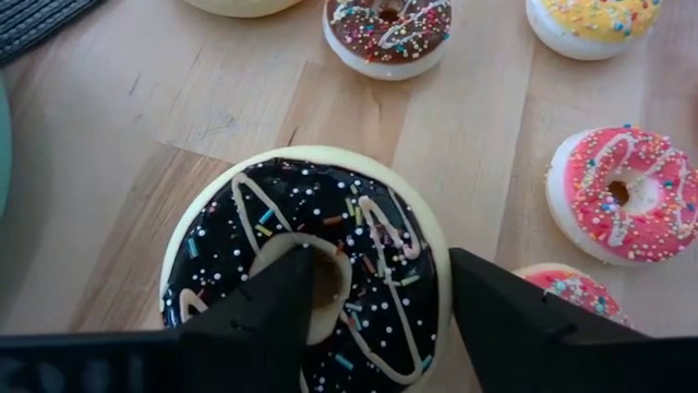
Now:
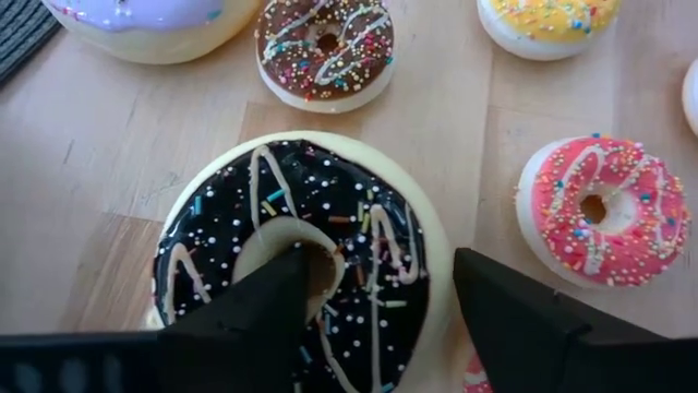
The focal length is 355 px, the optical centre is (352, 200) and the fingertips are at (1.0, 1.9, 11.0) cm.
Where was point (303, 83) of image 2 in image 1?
[367, 45]
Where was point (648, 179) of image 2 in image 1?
[672, 168]
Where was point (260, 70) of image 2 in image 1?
[325, 31]
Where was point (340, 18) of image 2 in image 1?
out of view
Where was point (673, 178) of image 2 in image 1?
[694, 170]
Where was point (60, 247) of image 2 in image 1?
[115, 171]
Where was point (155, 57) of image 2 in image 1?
[226, 8]
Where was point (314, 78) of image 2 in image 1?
[378, 41]
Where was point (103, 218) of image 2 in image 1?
[159, 148]
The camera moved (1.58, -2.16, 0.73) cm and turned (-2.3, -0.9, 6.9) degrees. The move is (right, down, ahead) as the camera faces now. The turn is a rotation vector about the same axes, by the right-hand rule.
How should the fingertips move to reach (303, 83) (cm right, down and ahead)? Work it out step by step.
In image 1: (367, 45)
Lens distortion: small
Corrected for the turn = (367, 45) rotated by (2.3, 0.9, -6.9) degrees = (353, 27)
Parallax in y = 27 - 83 = -56 px
Pixels from centre = 27 - 200 = -173 px
Depth = (focal length * move down - pixels from centre * move ahead) / parallax = (355 * (-2.16) - (-173) * 0.73) / (-56) = (-766.8 - (-126.29)) / (-56) = -640.51 / (-56) = 11.4 cm
Right of the camera = (x - centre x) * depth / focal length = (303 - 352) * 11.4 / 355 = -1.6 cm
Down from the camera = (y - centre y) * depth / focal length = (83 - 200) * 11.4 / 355 = -3.8 cm
From the fingertips = (right, down, depth) - fingertips = (-1.6, -3.8, 11.4) - (1.0, 1.9, 11.0) = (-2.6, -5.7, 0.4) cm
Would the fingertips close on that exact spot? no
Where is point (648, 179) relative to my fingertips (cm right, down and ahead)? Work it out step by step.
In image 1: (672, 168)
Lens distortion: small
Corrected for the turn = (672, 168) rotated by (2.3, 0.9, -6.9) degrees = (677, 114)
Parallax in y = 114 - 179 = -65 px
Pixels from centre = 114 - 200 = -86 px
Depth = (focal length * move down - pixels from centre * move ahead) / parallax = (355 * (-2.16) - (-86) * 0.73) / (-65) = (-766.8 - (-62.78)) / (-65) = -704.02 / (-65) = 10.8 cm
Right of the camera ~ 9.2 cm
Down from the camera ~ -0.6 cm
From the fingertips = (right, down, depth) - fingertips = (9.2, -0.6, 10.8) - (1.0, 1.9, 11.0) = (8.2, -2.5, -0.2) cm
Would the fingertips close on that exact spot? no
